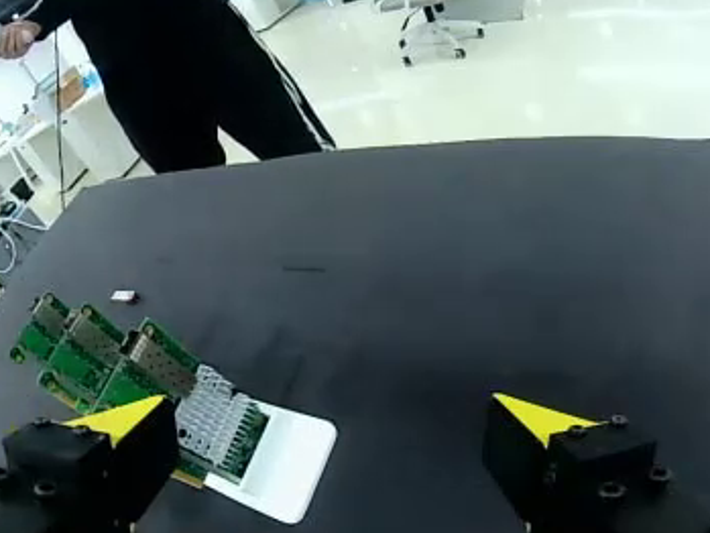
camera range to pixel (49, 206) ... 3.43 meters.
farthest of pixel (680, 88) and the boards at pixel (133, 363) ... Pixel (680, 88).
farther one between pixel (94, 106) and pixel (239, 135) ... Pixel (94, 106).
spatial distance pixel (239, 135) to the boards at pixel (133, 363) ... 0.94 meters.
